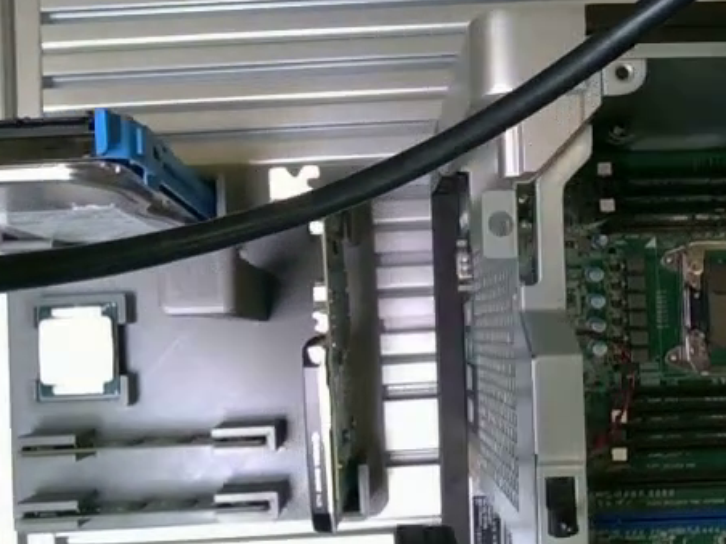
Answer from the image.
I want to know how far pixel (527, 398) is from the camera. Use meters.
0.212 m
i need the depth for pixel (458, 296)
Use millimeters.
361 mm
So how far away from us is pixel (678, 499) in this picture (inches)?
13.6 in
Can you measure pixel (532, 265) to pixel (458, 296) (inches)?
5.4 in
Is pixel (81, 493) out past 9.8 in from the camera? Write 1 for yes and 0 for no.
1
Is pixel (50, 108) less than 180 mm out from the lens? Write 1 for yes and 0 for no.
0
